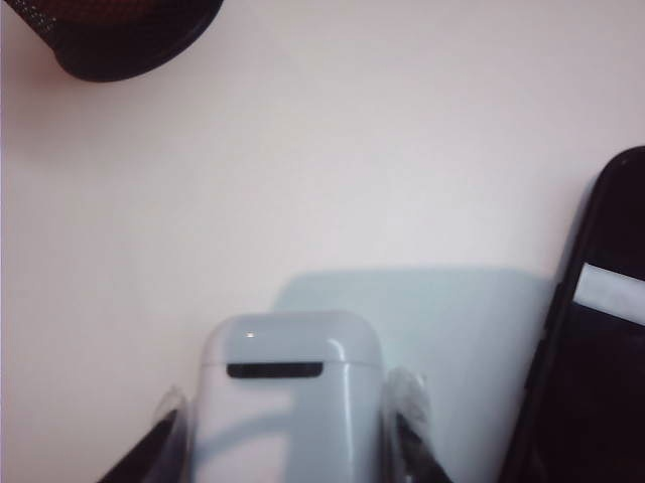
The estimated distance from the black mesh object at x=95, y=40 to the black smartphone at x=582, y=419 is 20.0 centimetres.
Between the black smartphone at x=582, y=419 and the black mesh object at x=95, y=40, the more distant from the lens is the black mesh object.
